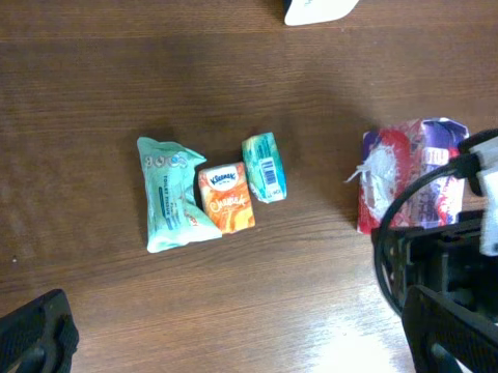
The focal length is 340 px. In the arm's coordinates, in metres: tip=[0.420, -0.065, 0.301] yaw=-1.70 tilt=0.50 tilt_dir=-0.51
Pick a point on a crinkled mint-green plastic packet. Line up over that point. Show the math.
Crinkled mint-green plastic packet: at (180, 224)
Spot straight below the gripper: (188, 219)
Error right in the image ~ -0.008 m
Error up in the image ~ -0.005 m
Image right, in the arm's axes = (cos(yaw), sin(yaw)) = (cos(-1.70), sin(-1.70)) = (-0.129, -0.992)
Image up, in the arm's axes = (-sin(yaw), cos(yaw)) = (0.992, -0.129)
Move = error right * image right + error up * image up = -0.008 * (-0.129, -0.992) + (-0.005) * (0.992, -0.129) = (-0.004, 0.009) m
Target = tip + move = (0.420, -0.065) + (-0.004, 0.009) = (0.416, -0.056) m
Length of the move = sqrt((-0.004)**2 + 0.009**2) = 0.010 m
Already lined up (within 0.02 m)? 0.010 < 0.02, so yes
